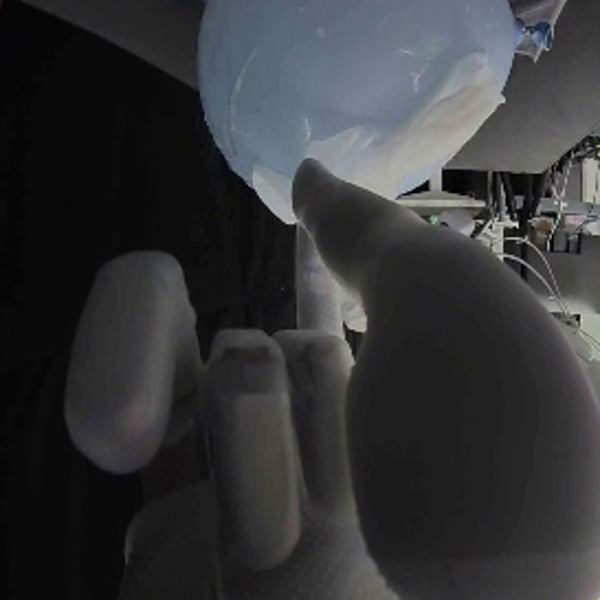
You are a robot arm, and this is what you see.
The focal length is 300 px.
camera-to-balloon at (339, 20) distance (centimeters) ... 10.5
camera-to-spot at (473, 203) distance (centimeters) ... 138.7
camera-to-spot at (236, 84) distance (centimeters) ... 13.5
